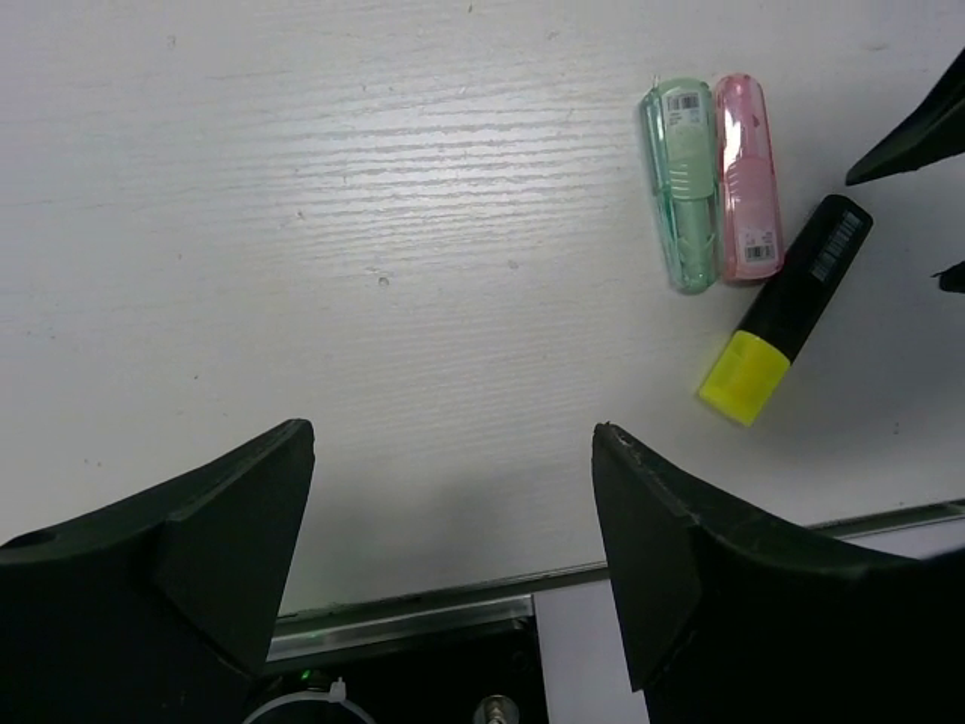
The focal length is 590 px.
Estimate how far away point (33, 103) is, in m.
0.225
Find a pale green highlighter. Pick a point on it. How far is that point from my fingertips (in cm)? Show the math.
Where the fingertips would meet: at (449, 434), depth ≈ 14.9 cm
Pale green highlighter: at (679, 106), depth ≈ 23.6 cm
Ahead = object depth - fingertip depth = 23.6 - 14.9 = 8.7 cm
Right of the fingertips ≈ 8.9 cm
Down from the fingertips ≈ -12.2 cm
Total distance = √(ahead² + right² + down²) = √(8.7² + 8.9² + (-12.2)²) = 17.4 cm
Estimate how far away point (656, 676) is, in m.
0.097
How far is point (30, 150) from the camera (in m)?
0.227
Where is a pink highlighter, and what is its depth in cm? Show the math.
Pixel: (751, 240)
Edge pixels: (745, 74), (752, 279)
Span in pixels = √((752 - 745)² + (279 - 74)²) = 205 px
Real span ≈ 8.5 cm
Depth = focal length × real span / span in pixels = 590 × 8.5 / 205 = 24.5 cm
